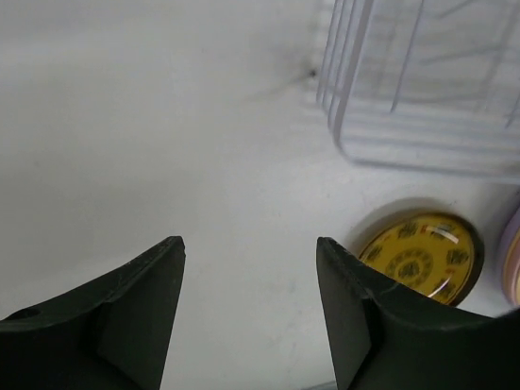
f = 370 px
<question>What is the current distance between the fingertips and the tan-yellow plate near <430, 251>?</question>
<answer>30.1 centimetres</answer>
